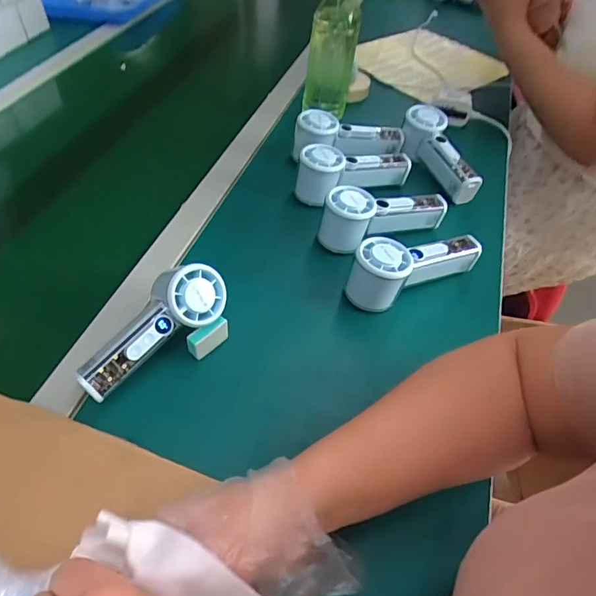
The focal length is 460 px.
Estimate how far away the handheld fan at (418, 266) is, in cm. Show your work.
Edge pixels: (351, 268), (474, 266)
True size ≈ 13.0 cm
Size in the image = √((474 - 351)² + (268 - 266)²) = 123 px
Depth = focal length · true size / size in the image = 460 · 13.0 / 123 = 48.6 cm
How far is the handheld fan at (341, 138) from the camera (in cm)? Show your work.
Edge pixels: (294, 139), (402, 129)
True size ≈ 15.3 cm
Size in the image = √((402 - 294)² + (139 - 129)²) = 108 px
Depth = focal length · true size / size in the image = 460 · 15.3 / 108 = 65.2 cm
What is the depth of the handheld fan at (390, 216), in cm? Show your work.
Edge pixels: (323, 212), (440, 223)
True size ≈ 13.9 cm
Size in the image = √((440 - 323)² + (223 - 212)²) = 118 px
Depth = focal length · true size / size in the image = 460 · 13.9 / 118 = 54.2 cm
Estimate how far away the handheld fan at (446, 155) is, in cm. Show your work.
Edge pixels: (405, 114), (479, 189)
True size ≈ 14.5 cm
Size in the image = √((479 - 405)² + (189 - 114)²) = 105 px
Depth = focal length · true size / size in the image = 460 · 14.5 / 105 = 63.5 cm
